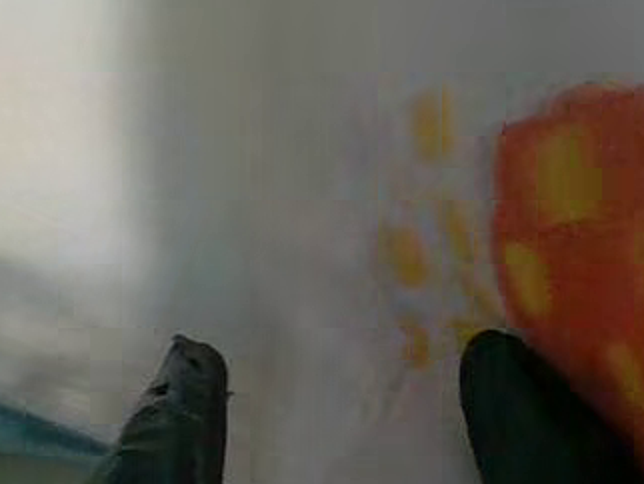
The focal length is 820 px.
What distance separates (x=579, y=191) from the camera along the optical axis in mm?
87

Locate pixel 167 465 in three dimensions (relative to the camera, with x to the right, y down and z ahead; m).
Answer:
(-0.015, 0.021, 0.075)

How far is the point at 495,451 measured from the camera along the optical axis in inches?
3.58

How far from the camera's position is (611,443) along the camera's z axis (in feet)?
0.26

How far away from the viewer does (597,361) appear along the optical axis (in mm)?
85

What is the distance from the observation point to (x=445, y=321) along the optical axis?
11.6 centimetres

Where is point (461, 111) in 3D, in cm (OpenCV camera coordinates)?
(1.8, -1.7, 10.9)

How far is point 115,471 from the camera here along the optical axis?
7.4 centimetres

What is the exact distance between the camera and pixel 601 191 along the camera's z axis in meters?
0.08

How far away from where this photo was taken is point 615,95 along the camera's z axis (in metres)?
0.08

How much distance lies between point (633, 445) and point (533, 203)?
29mm

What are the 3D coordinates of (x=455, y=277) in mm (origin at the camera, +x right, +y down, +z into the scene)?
(18, 5, 113)

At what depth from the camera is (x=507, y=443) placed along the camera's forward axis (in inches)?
3.47
